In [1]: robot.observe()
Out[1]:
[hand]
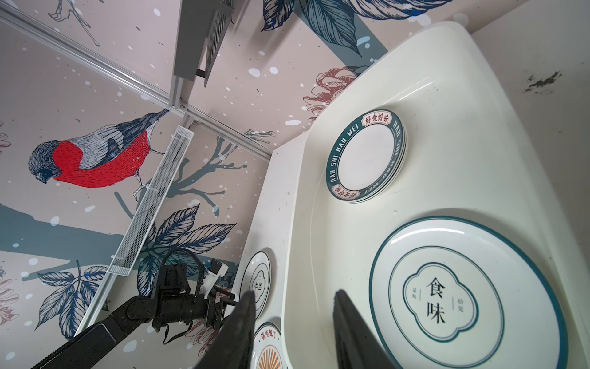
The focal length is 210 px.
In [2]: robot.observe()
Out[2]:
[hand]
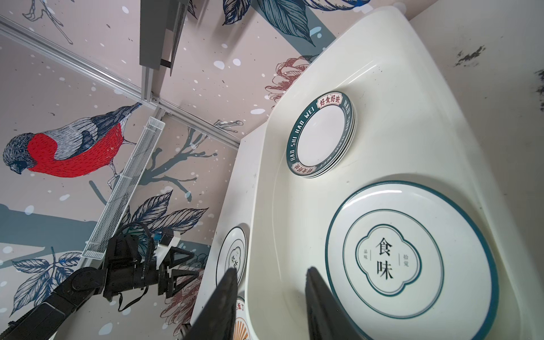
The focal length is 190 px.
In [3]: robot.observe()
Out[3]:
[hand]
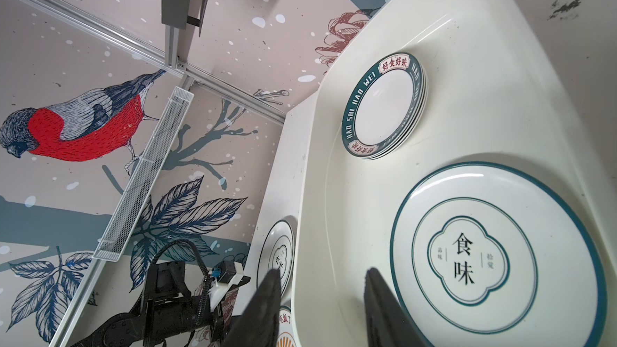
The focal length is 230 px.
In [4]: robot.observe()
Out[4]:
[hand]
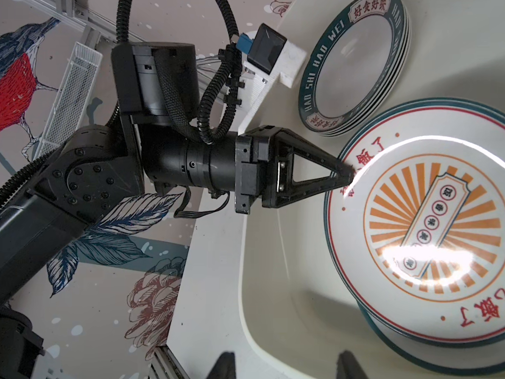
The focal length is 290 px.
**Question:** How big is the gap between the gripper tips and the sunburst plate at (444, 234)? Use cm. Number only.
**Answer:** 18.5

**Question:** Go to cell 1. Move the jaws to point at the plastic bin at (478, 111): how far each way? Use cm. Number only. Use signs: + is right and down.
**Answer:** [26.3, -3.9]

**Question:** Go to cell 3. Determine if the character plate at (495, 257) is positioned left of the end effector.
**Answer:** no

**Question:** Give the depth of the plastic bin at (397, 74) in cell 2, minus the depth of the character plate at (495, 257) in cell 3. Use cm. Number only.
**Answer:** 11.5

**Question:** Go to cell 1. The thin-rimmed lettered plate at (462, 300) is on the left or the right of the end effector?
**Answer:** right

